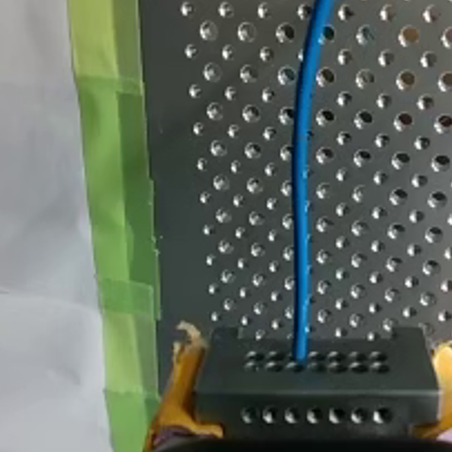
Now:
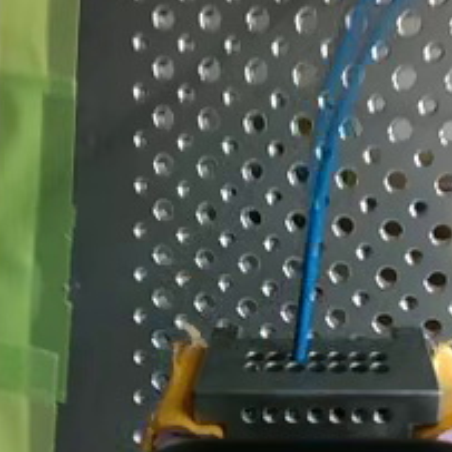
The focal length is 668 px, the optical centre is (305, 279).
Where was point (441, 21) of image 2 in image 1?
[437, 34]
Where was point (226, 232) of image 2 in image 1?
[271, 199]
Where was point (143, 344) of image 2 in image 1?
[216, 278]
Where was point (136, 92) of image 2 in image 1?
[192, 91]
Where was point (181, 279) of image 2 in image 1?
[239, 232]
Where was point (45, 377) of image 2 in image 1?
[143, 302]
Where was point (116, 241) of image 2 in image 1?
[187, 205]
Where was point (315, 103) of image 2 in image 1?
[335, 101]
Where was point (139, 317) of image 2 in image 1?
[210, 261]
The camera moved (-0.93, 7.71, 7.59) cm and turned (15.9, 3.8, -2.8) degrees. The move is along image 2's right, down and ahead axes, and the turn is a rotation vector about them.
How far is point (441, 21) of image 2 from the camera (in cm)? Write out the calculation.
In image 1: (437, 34)
Lens distortion: small
Without the rotation = (437, 34) rotated by (-15.9, -3.8, 2.8) degrees = (392, 236)
Shift in y = 236 - 21 = 215 px
Pixels from centre = 236 - 279 = -43 px
Depth = (focal length * move down - pixels from centre * move ahead) / shift = (668 * 7.71 - (-43) * 7.59) / 215 = (5150.28 - (-326.37)) / 215 = 5476.65 / 215 = 25.5 cm
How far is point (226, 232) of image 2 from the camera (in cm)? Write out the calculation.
In image 1: (271, 199)
Lens distortion: small
Without the rotation = (271, 199) rotated by (-15.9, -3.8, 2.8) degrees = (225, 383)
Shift in y = 383 - 232 = 151 px
Pixels from centre = 383 - 279 = 104 px
Depth = (focal length * move down - pixels from centre * move ahead) / shift = (668 * 7.71 - 104 * 7.59) / 151 = (5150.28 - 789.36) / 151 = 4360.92 / 151 = 28.9 cm
